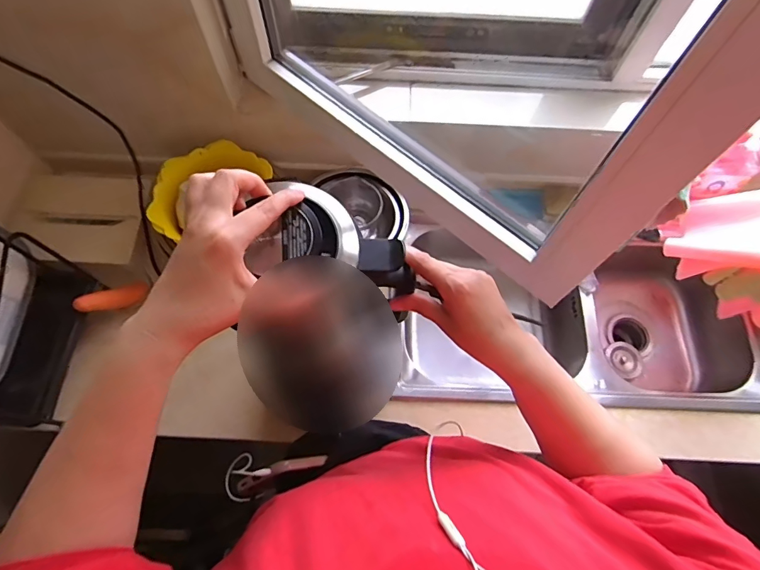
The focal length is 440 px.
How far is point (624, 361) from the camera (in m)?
0.994
